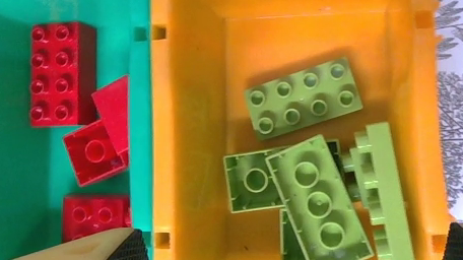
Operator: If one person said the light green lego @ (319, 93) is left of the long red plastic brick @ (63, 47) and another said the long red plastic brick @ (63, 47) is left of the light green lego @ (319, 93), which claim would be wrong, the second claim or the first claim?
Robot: the first claim
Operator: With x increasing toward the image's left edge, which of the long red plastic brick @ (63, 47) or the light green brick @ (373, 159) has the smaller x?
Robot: the light green brick
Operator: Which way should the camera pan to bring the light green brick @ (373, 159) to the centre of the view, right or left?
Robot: right
